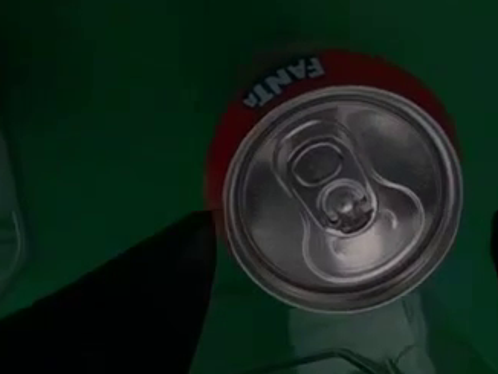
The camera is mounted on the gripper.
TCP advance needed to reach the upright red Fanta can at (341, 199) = 0.6 cm
